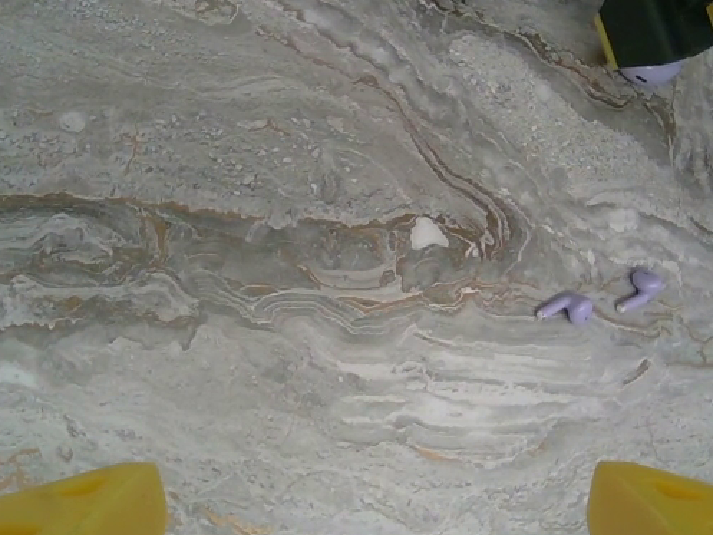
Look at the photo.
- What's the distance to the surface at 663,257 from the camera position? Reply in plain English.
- Measured from the camera, the surface at 663,257 is 34.5 centimetres away.
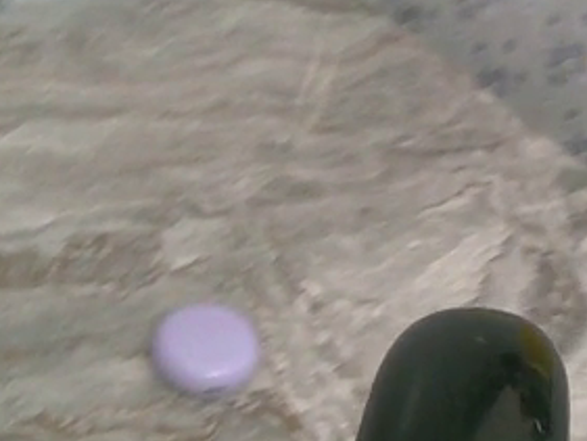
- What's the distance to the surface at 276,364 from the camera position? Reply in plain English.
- Measured from the camera, the surface at 276,364 is 42.2 centimetres away.
